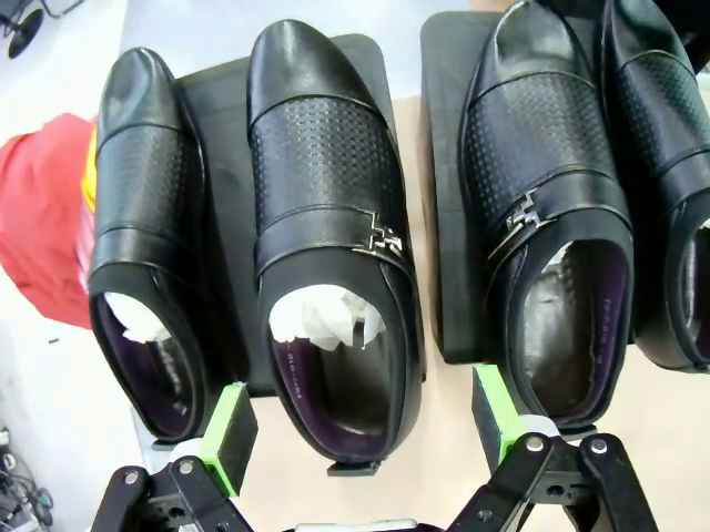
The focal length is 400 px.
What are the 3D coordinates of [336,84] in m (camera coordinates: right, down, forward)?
(-0.012, -0.103, 0.205)

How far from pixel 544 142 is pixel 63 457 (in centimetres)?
220.8

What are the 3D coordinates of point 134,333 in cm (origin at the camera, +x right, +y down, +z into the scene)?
(-15.0, 4.1, 24.0)

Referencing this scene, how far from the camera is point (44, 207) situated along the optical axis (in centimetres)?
53.4

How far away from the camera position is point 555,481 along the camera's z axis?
87 mm

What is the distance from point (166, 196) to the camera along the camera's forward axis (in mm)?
223

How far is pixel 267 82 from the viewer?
0.207 meters

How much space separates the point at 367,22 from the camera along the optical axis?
122.0 cm

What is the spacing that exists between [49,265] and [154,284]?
2.028ft

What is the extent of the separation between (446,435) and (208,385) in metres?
0.226

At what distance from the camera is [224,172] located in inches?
10.61

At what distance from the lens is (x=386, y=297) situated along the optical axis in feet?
0.601

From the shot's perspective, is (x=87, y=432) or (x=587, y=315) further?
(x=87, y=432)

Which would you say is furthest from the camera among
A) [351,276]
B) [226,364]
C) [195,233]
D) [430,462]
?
[430,462]

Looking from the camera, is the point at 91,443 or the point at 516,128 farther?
the point at 91,443

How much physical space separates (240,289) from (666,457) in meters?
0.467

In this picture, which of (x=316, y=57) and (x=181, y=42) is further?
(x=181, y=42)

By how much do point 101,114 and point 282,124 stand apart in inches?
5.73

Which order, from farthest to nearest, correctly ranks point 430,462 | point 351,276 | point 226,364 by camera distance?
point 430,462 → point 226,364 → point 351,276

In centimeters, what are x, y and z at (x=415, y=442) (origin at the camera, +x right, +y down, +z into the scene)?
(5.3, 15.9, 35.1)

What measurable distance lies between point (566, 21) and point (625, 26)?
4.4 cm

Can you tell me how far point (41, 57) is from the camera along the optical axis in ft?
5.098

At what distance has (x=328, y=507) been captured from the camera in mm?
359
